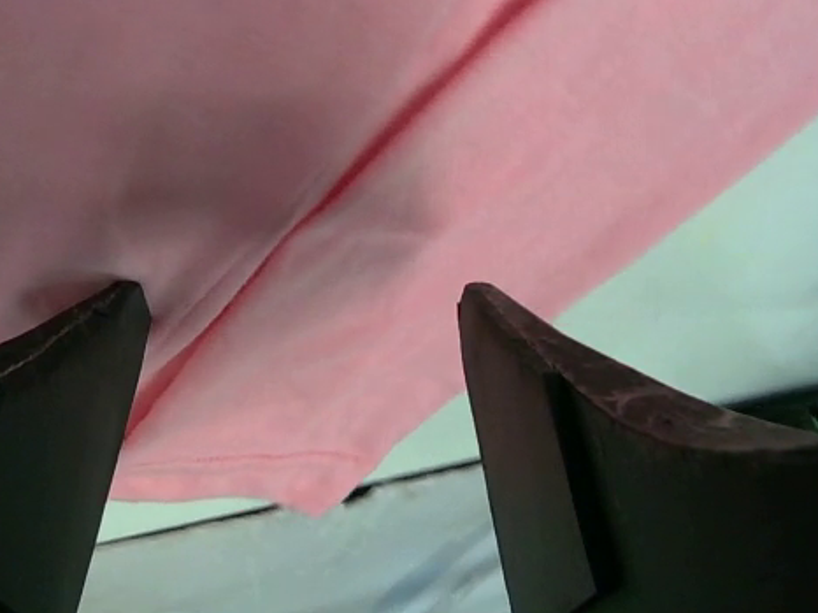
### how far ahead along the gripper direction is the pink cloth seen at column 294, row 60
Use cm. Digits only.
1.0

